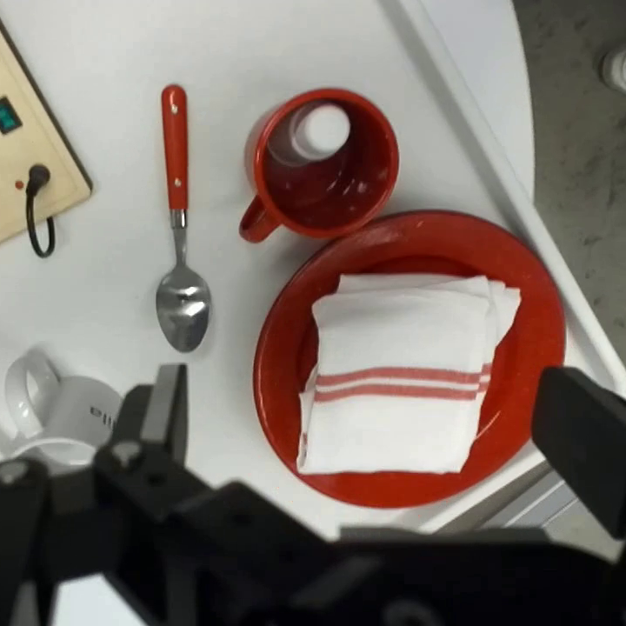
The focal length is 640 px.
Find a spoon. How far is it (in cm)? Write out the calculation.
Position in the image: (182, 304)
Opposite edges: (184, 89), (184, 353)
Size in the image = 353 - 89 = 264 px
Actual size ≈ 19.1 cm
Depth = focal length · actual size / size in the image = 640 · 19.1 / 264 = 46.3 cm
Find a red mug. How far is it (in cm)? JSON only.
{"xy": [325, 209], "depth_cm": 44.3}
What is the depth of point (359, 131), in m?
0.420
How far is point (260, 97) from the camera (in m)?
0.457
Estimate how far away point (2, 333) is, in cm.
49.0
